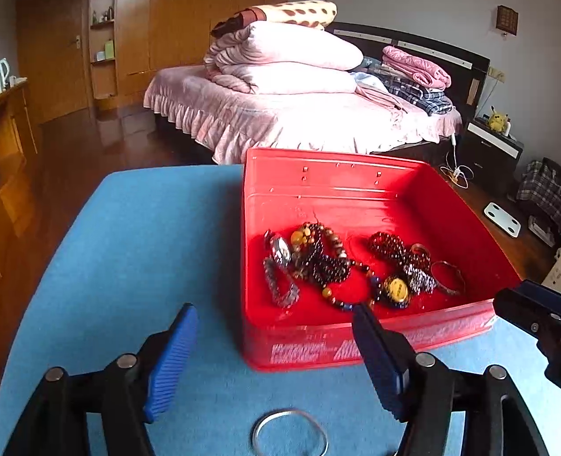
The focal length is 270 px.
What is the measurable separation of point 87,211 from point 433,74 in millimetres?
1782

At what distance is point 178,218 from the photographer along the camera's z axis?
0.298 meters

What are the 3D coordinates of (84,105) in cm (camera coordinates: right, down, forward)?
(-248.5, -158.4, 254.0)

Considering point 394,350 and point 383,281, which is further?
point 383,281

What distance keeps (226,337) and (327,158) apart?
233 millimetres

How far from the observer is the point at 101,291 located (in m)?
0.209

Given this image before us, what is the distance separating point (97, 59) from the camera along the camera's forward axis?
2108mm

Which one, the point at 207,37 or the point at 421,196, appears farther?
the point at 207,37

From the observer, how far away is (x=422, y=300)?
0.774 feet

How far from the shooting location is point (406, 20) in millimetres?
1838

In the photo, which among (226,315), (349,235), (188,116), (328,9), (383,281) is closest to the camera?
(226,315)

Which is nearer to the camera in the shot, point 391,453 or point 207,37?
point 391,453

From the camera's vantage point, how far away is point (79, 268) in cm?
22.4

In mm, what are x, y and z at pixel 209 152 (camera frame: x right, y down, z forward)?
(-315, -337, 1156)

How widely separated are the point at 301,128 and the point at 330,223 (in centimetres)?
66.9

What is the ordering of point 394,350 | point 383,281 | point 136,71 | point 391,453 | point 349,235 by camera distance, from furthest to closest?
point 136,71 > point 349,235 > point 383,281 > point 391,453 > point 394,350

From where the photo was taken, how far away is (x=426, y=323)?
0.509ft

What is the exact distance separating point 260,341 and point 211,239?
154 millimetres

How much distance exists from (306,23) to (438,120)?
1125mm

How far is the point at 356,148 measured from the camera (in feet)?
3.549

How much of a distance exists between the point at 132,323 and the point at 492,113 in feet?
7.587

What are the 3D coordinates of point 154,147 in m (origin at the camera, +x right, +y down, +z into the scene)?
(-0.901, -0.578, 1.737)

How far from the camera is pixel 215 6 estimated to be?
2393 mm
